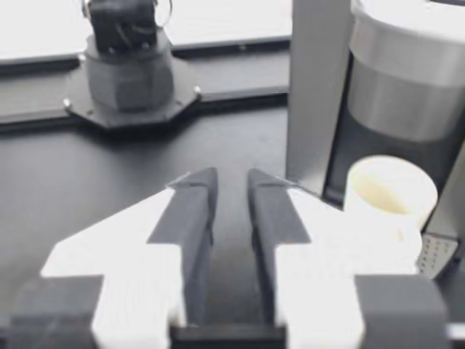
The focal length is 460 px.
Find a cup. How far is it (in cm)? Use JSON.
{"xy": [391, 195], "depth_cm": 46.2}
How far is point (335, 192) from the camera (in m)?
0.53
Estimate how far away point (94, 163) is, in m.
0.61
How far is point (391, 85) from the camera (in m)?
0.32
